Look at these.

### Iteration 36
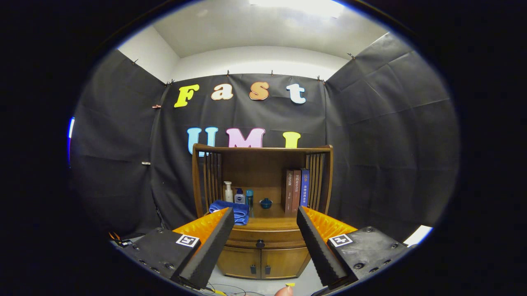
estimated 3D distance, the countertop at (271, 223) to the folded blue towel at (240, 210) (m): 0.161
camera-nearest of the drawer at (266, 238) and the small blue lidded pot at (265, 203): drawer

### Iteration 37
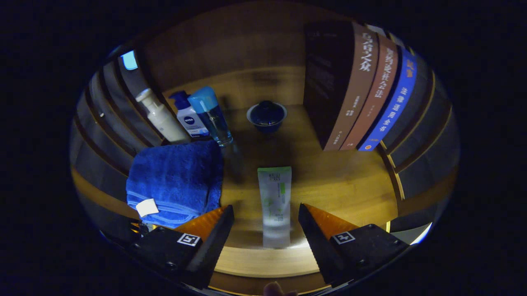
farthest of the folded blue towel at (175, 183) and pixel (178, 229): folded blue towel at (175, 183)

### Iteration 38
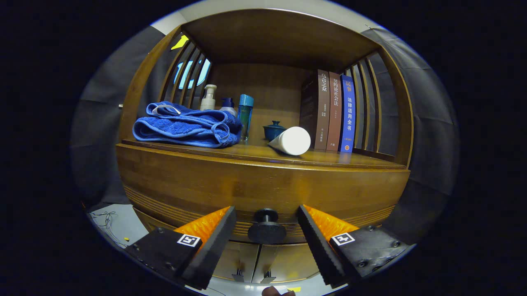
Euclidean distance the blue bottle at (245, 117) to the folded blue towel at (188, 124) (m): 0.206

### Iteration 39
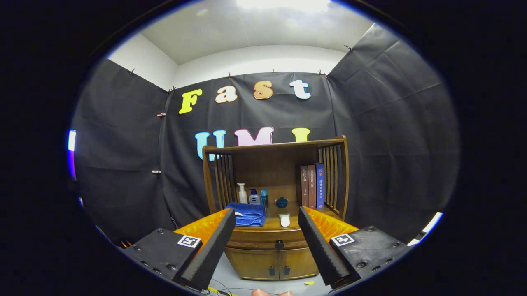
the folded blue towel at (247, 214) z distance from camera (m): 0.527
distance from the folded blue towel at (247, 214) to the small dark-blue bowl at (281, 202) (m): 0.233
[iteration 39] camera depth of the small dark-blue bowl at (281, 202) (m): 0.692
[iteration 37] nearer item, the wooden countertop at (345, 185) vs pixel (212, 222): pixel (212, 222)
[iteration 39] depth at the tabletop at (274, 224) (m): 0.502
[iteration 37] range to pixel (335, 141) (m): 0.214
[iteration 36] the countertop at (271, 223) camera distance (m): 0.547
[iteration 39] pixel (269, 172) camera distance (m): 0.822
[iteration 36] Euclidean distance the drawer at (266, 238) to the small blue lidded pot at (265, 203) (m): 0.269
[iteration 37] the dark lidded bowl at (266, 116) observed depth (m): 0.237
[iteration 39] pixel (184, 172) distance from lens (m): 1.148
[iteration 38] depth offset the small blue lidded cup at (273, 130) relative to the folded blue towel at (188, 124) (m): 0.209
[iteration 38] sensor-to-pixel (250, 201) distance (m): 0.139
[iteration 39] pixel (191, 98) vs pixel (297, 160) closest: pixel (297, 160)
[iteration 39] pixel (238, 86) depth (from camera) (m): 1.298
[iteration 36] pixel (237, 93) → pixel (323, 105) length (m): 0.948
